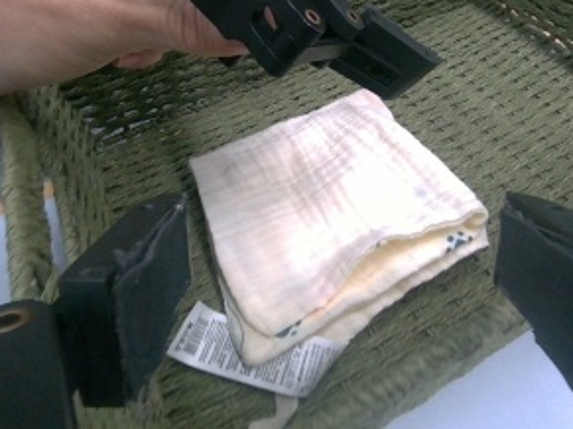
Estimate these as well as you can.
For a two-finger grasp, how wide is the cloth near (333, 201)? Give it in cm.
~13.6 centimetres
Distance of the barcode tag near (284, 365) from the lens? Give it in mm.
~207 millimetres
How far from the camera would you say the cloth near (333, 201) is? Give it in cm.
~24.2 centimetres
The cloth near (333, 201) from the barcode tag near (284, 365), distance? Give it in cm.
~9.0 centimetres
